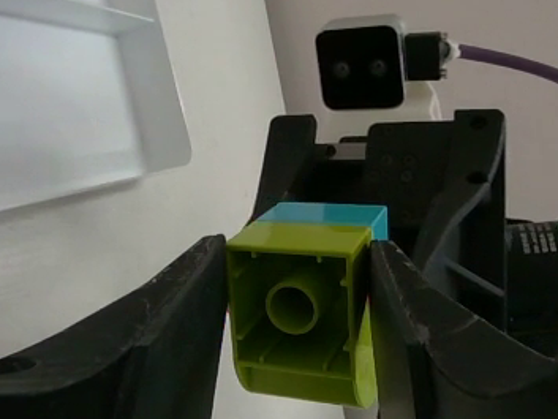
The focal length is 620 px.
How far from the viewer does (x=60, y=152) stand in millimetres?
355

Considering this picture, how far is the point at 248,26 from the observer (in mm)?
704

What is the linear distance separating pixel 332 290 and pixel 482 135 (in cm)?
12.7

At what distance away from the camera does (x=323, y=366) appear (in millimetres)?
149

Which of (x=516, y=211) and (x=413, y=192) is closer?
(x=413, y=192)

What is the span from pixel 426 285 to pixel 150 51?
1.168 feet

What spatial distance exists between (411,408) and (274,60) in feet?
2.390

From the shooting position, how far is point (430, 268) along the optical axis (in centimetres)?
19.2

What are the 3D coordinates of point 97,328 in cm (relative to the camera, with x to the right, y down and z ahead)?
(-2.6, 1.7, 9.3)

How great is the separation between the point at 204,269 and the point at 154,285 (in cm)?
1.2

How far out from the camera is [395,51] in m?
0.285

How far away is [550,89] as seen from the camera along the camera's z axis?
701mm

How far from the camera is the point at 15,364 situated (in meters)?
0.079

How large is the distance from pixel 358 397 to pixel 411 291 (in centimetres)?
5.6

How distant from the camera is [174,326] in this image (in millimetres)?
97

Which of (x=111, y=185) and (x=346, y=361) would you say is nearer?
(x=346, y=361)

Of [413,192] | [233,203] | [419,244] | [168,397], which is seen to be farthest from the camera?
[233,203]

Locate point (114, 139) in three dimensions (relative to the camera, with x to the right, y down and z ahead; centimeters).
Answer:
(-10.5, -4.5, 40.7)

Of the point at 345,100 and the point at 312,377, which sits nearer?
the point at 312,377

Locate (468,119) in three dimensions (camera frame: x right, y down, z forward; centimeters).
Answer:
(8.0, -3.8, 25.4)

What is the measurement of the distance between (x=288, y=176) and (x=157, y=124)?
202 mm

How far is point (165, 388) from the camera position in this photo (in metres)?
0.090

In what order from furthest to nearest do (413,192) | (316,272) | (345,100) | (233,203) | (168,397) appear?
(233,203)
(345,100)
(413,192)
(316,272)
(168,397)
